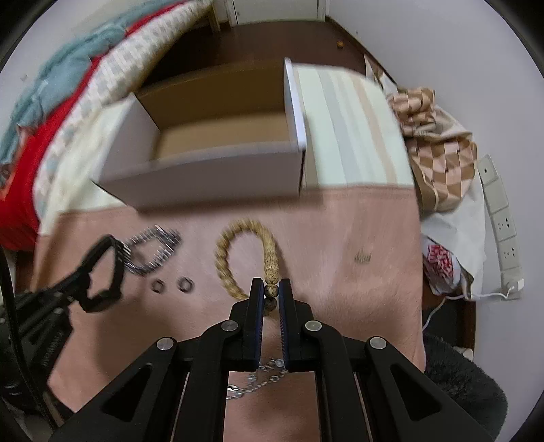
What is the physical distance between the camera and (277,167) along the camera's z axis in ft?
0.478

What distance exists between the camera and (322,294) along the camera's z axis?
0.157 m

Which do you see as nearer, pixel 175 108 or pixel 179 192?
pixel 179 192

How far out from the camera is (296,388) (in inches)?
5.32

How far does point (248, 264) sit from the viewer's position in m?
0.169

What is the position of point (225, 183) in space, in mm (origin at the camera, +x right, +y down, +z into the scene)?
(-38, -39, 167)

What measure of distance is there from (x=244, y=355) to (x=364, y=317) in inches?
4.89

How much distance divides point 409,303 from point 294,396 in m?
0.127

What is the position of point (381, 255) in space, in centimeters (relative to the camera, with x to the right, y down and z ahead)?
(9.5, 2.1, 16.3)

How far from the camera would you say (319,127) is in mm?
206

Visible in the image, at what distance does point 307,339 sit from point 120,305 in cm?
19.4

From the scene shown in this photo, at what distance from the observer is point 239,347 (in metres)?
0.068

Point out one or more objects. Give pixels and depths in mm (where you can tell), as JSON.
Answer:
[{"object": "thin silver chain", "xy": [258, 377]}, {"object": "bead bracelet", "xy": [248, 258]}, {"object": "open box", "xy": [203, 183], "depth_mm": 166}, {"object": "power strip", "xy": [500, 217]}]

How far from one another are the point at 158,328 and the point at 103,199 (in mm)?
177

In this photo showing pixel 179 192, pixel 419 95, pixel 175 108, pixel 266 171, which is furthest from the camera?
pixel 419 95

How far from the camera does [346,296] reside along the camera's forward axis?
6.12 inches

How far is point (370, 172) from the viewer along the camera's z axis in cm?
18.5

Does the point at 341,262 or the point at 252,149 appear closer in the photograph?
the point at 252,149
